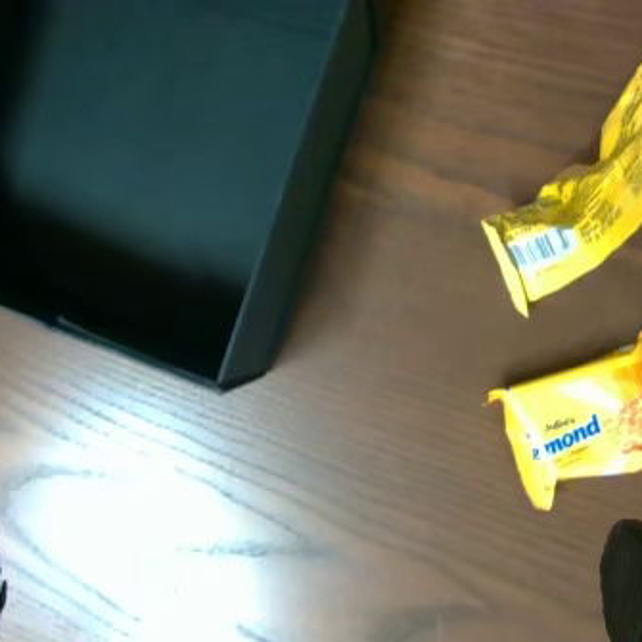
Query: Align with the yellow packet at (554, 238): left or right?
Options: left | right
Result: right
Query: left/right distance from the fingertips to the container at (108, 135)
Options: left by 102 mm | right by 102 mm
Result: left by 102 mm
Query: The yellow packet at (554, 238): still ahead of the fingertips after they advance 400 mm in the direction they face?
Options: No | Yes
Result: No
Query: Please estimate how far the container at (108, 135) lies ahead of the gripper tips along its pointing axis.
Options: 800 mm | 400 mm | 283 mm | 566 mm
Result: 283 mm
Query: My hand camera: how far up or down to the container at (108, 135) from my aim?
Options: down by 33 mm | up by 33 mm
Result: up by 33 mm
